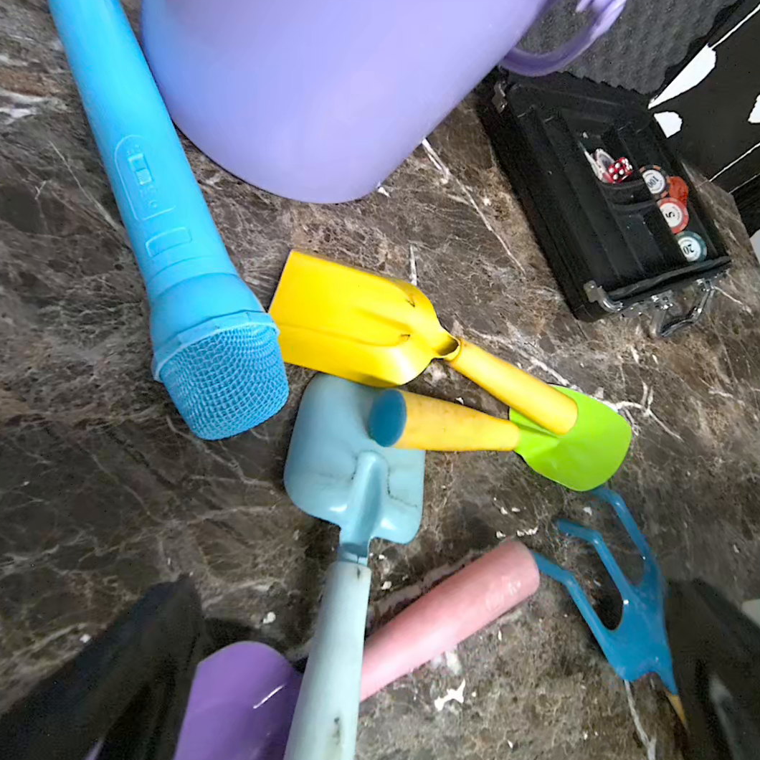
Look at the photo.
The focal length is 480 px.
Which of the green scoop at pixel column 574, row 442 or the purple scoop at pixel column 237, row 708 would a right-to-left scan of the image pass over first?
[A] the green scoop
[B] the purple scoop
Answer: [A]
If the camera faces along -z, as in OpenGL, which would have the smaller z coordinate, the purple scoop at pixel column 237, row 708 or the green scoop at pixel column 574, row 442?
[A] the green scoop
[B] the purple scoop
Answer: [A]
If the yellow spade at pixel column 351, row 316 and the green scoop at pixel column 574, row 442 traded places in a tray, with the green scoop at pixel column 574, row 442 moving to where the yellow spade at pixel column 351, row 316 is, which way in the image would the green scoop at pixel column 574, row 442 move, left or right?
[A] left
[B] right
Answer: [A]
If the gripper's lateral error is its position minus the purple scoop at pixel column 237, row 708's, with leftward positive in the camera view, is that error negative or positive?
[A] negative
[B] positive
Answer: [A]
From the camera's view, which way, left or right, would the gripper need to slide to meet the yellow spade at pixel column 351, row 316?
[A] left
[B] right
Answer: [A]
